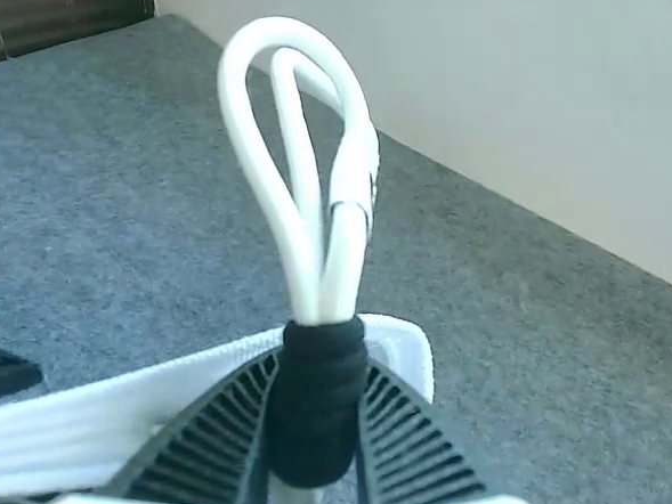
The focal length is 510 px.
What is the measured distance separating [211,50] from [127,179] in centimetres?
25.2

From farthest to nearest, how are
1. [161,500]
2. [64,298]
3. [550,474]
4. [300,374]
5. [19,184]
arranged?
1. [19,184]
2. [64,298]
3. [550,474]
4. [300,374]
5. [161,500]

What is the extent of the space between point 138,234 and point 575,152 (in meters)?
0.364

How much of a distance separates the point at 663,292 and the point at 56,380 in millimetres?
452

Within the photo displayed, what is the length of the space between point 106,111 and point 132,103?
2.8 cm

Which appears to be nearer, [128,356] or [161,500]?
[161,500]

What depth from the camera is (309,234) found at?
0.303ft

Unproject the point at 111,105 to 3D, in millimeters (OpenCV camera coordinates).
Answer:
(-228, -149, 531)

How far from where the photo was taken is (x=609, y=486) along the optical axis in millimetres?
301

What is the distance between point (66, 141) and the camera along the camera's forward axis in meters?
0.485

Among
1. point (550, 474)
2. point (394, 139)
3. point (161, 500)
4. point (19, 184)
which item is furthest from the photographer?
point (394, 139)

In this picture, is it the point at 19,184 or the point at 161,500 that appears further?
the point at 19,184

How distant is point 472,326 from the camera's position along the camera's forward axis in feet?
1.228

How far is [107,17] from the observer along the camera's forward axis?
69.3 cm

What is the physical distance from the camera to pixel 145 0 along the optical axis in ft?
2.271

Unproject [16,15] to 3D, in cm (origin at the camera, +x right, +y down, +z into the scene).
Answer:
(-38.0, -28.2, 62.3)

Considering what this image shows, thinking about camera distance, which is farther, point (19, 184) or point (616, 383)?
point (19, 184)

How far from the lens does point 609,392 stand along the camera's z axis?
0.345 meters

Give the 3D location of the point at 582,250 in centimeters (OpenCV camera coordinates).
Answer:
(21.4, -0.1, 44.3)

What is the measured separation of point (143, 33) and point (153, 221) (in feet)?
1.111

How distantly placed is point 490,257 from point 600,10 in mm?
197

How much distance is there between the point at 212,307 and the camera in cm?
36.7

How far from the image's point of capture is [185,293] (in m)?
0.375
